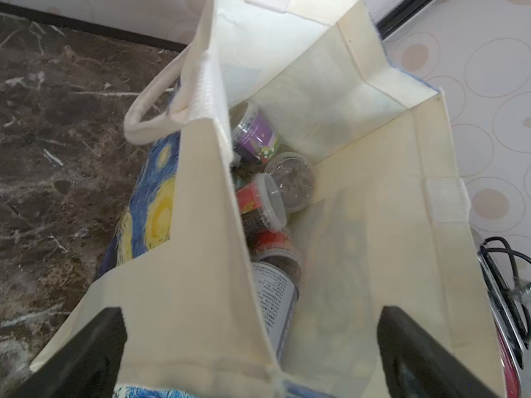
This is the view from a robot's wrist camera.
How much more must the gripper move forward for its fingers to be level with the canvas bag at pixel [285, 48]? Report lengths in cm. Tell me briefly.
23.5 centimetres in the pointing direction.
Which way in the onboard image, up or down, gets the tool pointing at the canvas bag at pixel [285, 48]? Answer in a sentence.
It has to go up to point at the canvas bag at pixel [285, 48].
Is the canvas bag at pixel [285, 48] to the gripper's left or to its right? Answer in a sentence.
I'd say right.
